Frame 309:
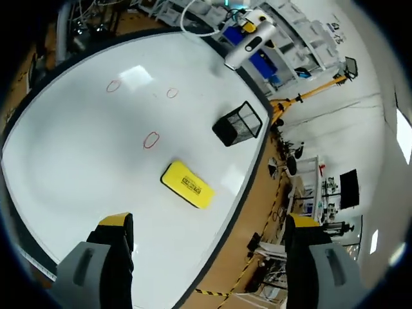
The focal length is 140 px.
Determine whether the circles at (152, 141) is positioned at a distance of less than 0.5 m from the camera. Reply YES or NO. YES
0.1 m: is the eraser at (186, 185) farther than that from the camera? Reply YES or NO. YES
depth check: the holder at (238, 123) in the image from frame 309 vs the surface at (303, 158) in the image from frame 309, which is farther surface at (303, 158) in the image from frame 309
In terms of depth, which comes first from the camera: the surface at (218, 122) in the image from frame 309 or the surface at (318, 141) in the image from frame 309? surface at (218, 122) in the image from frame 309
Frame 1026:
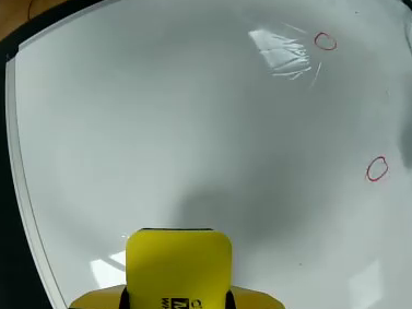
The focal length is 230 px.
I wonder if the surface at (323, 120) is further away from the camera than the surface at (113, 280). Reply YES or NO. YES
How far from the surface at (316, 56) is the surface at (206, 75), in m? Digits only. 0.137
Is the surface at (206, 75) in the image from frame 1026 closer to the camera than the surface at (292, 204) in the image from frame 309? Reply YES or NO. YES
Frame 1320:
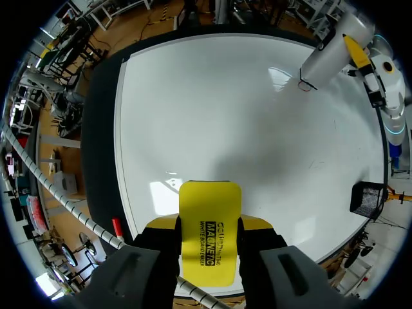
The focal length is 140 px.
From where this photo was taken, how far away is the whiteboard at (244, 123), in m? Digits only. 0.201
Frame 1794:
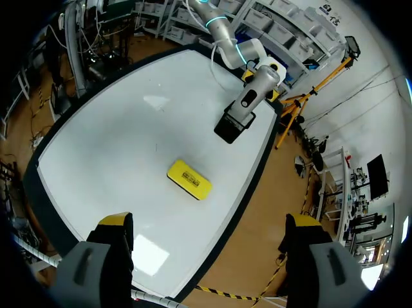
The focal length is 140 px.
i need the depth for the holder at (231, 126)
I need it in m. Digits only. 0.362
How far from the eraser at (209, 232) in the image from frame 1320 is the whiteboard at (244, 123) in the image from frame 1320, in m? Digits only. 0.165
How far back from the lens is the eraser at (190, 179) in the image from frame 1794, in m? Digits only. 0.316
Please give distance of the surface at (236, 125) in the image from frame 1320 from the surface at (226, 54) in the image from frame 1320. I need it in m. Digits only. 0.153
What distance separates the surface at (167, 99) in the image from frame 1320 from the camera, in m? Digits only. 0.207
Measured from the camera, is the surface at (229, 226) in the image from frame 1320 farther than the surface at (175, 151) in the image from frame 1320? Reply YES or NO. NO
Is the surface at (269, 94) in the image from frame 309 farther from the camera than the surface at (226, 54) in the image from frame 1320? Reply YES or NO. YES
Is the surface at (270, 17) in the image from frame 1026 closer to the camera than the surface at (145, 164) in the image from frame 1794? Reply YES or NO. YES
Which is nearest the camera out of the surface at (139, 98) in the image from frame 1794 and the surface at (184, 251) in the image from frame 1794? surface at (184, 251) in the image from frame 1794
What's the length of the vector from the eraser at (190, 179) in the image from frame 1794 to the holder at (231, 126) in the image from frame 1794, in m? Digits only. 0.180
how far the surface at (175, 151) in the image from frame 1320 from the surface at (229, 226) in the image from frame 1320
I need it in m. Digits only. 0.143
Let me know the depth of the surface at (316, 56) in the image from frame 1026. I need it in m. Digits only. 0.231
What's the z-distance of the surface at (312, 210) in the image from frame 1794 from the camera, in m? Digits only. 1.632
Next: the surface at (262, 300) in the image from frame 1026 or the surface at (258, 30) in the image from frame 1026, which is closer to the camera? surface at (262, 300) in the image from frame 1026
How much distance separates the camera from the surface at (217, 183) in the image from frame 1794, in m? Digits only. 0.365
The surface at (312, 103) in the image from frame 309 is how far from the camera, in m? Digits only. 1.677
